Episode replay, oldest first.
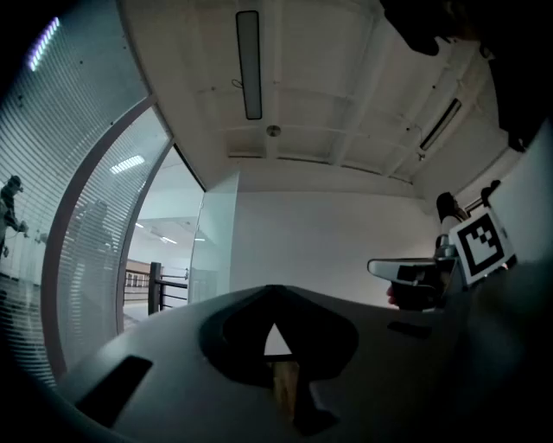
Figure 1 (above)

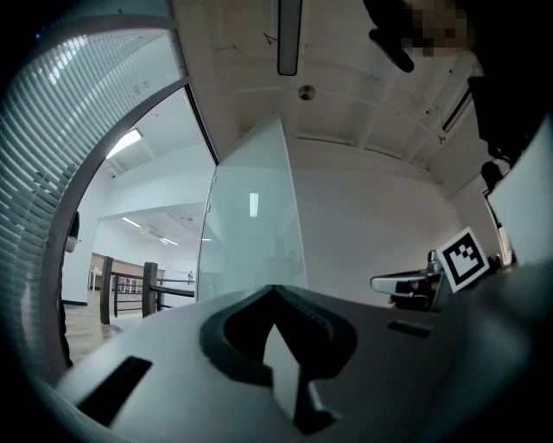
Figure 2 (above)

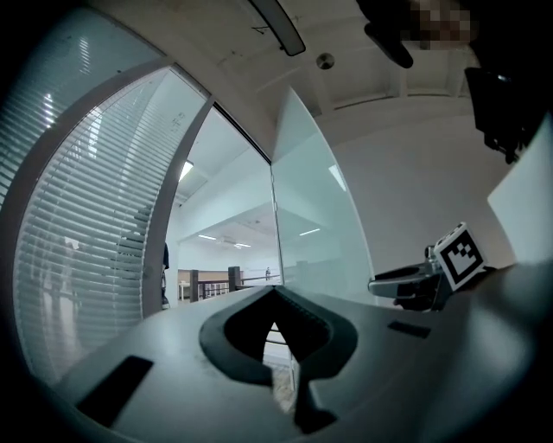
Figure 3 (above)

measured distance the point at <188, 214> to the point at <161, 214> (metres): 3.4
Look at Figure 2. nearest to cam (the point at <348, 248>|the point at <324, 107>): point at <348, 248>
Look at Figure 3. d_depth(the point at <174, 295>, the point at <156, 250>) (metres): 2.4
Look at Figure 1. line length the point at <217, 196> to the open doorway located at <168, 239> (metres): 2.9
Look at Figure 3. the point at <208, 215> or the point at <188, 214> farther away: point at <188, 214>
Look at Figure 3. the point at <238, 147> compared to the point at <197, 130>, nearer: point at <197, 130>
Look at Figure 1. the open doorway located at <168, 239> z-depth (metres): 3.0
